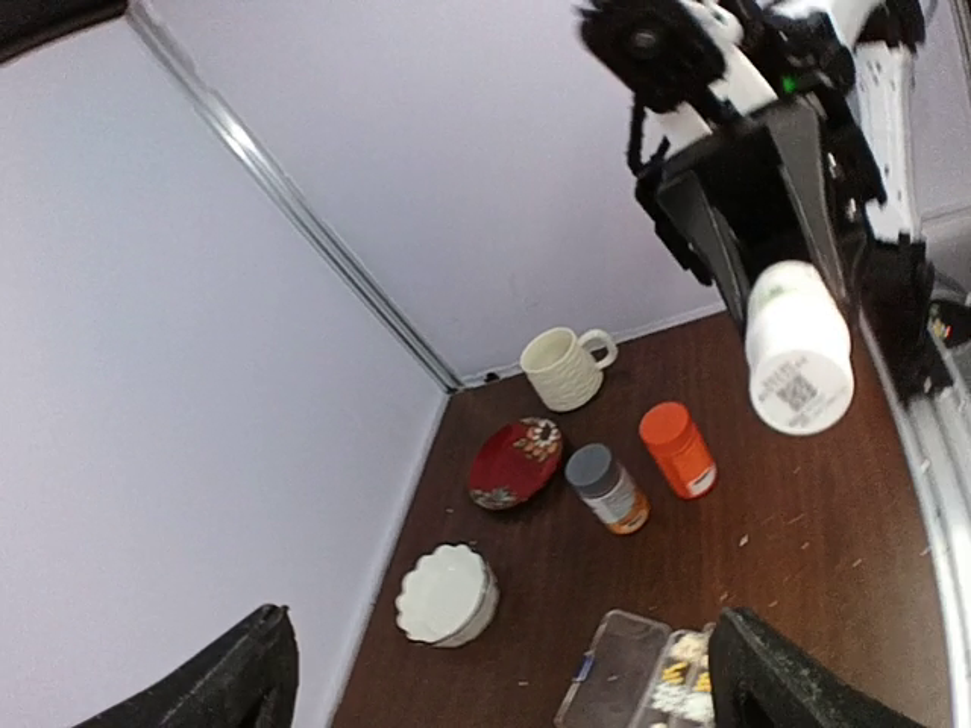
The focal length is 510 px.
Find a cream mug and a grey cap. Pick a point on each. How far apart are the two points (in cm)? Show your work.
Cream mug: pixel (557, 363), depth ≈ 69.7 cm
Grey cap: pixel (592, 469), depth ≈ 49.5 cm
Offset in the image plane ≈ 11.2 cm
Depth offset = 69.7 − 49.5 = 20.2 cm
Straight-line distance = √(offset in the image plane² + depth offset²) = √(11.2² + 20.2²) = 23.1 cm
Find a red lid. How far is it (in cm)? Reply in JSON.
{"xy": [665, 425], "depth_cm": 47.8}
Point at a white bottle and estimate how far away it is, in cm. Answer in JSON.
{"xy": [797, 337], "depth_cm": 10.3}
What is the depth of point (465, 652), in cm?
54.5
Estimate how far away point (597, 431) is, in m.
0.685
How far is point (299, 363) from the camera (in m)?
0.759
